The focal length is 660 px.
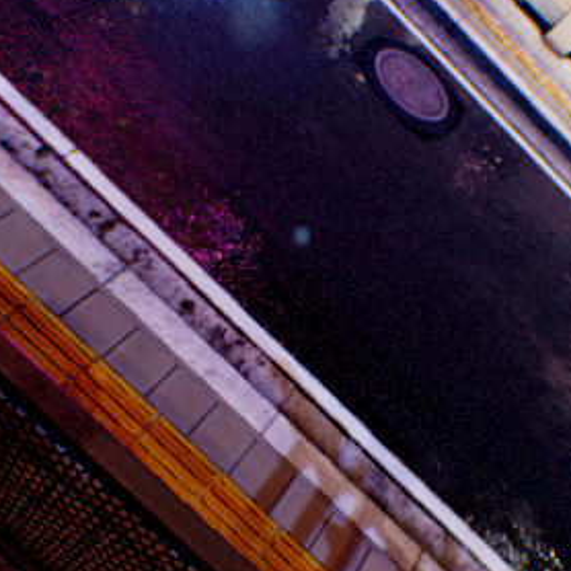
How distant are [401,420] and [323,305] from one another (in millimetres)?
1116

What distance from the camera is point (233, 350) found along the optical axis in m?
4.69

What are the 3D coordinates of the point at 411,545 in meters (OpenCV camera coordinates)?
(0.87, 1.78, 4.32)

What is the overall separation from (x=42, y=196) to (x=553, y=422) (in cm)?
477

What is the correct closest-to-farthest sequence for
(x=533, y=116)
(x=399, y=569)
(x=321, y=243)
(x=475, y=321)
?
(x=399, y=569)
(x=321, y=243)
(x=475, y=321)
(x=533, y=116)

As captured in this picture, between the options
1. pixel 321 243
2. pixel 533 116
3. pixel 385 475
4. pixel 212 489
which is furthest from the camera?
pixel 533 116

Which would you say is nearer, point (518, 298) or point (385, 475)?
point (385, 475)

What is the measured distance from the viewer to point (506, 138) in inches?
324

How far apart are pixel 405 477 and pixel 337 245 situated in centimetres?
207

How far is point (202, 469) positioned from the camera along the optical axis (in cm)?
391

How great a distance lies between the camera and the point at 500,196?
7.49m

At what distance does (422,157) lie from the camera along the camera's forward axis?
23.3 ft

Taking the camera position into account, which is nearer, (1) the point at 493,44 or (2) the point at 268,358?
(2) the point at 268,358

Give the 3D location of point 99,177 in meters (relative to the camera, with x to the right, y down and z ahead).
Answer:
(-1.33, -0.76, 4.92)

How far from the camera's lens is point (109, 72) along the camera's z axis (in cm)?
550

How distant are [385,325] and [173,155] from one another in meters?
2.22

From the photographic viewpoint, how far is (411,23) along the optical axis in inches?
333

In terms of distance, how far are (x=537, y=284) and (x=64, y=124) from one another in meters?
4.90

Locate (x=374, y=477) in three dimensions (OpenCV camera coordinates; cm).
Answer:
(67, 142, 471)

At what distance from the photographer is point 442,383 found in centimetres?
555

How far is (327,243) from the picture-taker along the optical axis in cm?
573

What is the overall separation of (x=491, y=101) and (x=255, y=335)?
5.37m

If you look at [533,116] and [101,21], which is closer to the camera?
[101,21]
